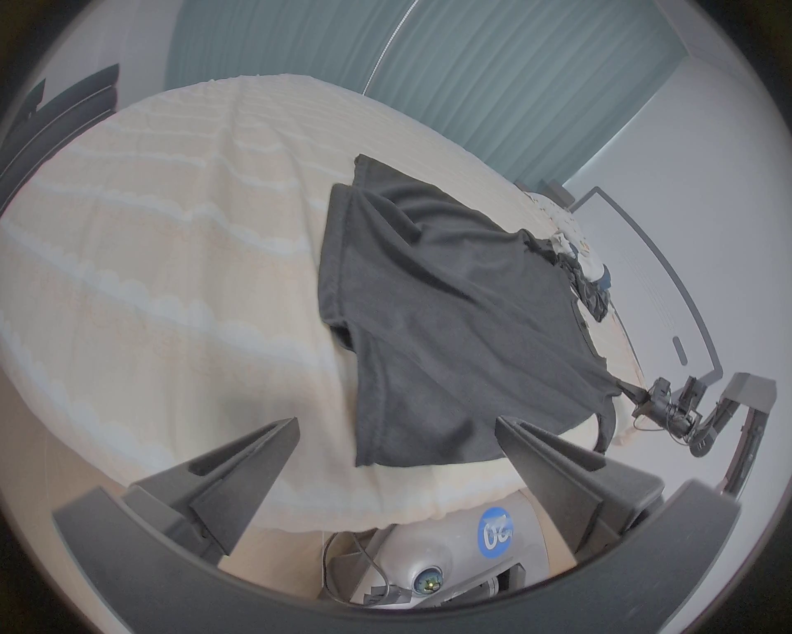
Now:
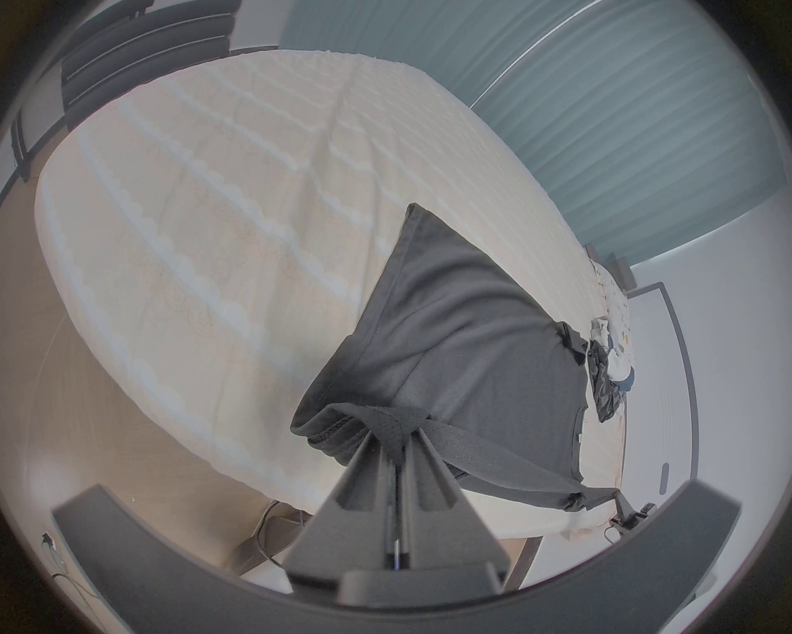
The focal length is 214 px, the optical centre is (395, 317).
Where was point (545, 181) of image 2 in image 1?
[455, 138]
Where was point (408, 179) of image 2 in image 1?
[323, 150]
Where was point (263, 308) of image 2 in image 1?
[199, 287]
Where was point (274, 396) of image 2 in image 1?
[238, 384]
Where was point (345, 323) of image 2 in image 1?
[301, 276]
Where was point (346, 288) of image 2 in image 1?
[290, 245]
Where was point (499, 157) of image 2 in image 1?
[404, 125]
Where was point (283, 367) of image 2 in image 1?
[239, 344]
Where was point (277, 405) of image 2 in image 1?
[245, 394]
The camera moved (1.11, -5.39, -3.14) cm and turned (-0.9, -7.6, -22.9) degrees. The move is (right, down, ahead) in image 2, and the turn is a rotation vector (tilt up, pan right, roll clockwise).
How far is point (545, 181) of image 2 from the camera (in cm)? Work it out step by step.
Match in image 1: (455, 138)
Lens distortion: too large to triangulate
Depth: about 112.7 cm
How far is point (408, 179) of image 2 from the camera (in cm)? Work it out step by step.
Match in image 1: (323, 150)
Lens distortion: too large to triangulate
Depth: about 27.9 cm
